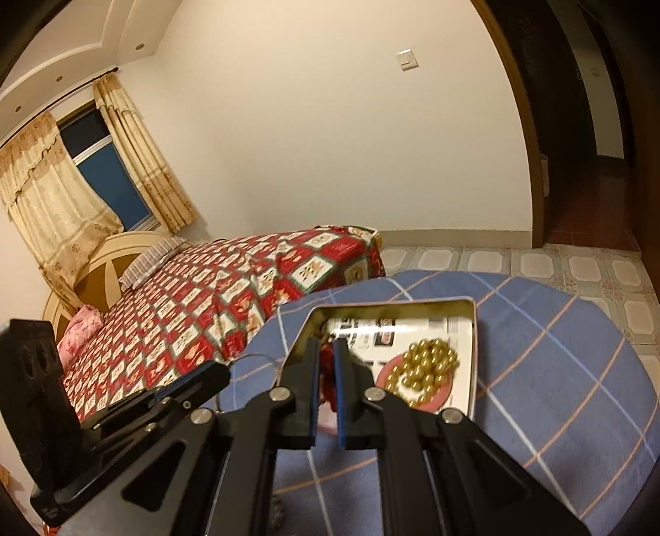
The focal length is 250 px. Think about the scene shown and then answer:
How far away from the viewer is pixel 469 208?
3.670ft

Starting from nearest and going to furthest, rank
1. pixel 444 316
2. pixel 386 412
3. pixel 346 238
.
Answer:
pixel 386 412
pixel 444 316
pixel 346 238

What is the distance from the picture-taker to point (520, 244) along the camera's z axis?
1038 millimetres

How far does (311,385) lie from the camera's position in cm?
8.3

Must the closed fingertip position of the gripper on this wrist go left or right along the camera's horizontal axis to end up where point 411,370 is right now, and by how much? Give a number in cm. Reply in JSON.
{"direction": "right", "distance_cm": 8.5}

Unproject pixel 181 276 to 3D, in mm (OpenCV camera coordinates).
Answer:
(-648, -26, 1034)

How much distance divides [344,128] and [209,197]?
1540 millimetres

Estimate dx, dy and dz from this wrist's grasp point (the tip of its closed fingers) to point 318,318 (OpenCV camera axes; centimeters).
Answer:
(-0.6, 1.1, 19.6)

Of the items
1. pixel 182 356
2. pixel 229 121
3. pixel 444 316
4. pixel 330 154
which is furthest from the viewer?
pixel 229 121

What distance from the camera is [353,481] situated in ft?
0.569

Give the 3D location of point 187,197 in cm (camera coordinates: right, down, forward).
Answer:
(-123.1, -76.6, 198.3)

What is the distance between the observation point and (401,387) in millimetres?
230

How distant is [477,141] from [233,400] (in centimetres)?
127.9

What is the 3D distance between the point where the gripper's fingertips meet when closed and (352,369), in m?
0.037

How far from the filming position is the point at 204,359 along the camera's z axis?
415 millimetres

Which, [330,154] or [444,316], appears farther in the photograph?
[330,154]

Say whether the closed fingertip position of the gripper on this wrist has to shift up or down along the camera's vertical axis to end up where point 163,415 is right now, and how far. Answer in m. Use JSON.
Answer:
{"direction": "down", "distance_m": 0.027}

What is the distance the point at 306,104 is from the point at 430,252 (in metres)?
1.135

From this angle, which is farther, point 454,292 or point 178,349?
point 178,349

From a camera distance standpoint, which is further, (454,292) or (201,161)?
(201,161)

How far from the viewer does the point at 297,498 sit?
175 millimetres

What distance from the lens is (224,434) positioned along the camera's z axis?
60mm

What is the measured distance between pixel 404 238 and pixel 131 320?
61.67 inches

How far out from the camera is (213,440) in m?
0.057

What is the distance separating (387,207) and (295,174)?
66.6cm

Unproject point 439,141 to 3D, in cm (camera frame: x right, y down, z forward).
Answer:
(55.7, -66.7, 97.2)

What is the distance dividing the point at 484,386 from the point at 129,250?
2.255 metres
